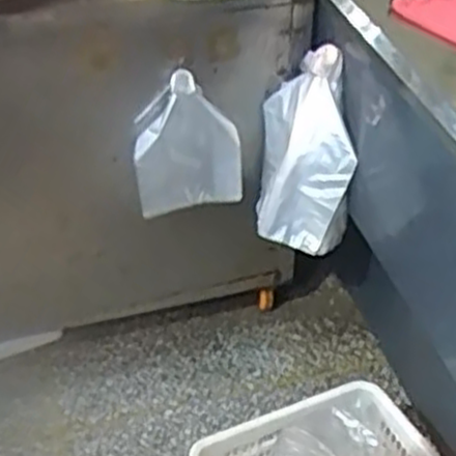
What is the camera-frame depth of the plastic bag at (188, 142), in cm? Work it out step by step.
Edge pixels: (182, 67), (182, 209)
True span across the view ≈ 26.2 cm
Apparent span = 209 - 67 = 142 px
Focal length ≈ 800 px
Distance from the camera = focal length * true span / apparent span = 800 * 26.2 / 142 = 147.6 cm
